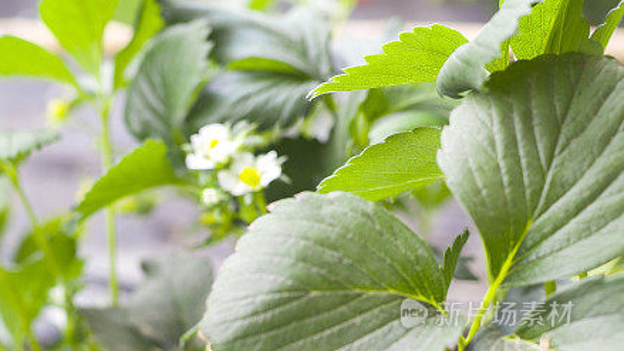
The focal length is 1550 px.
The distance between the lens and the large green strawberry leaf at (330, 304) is 0.459m.
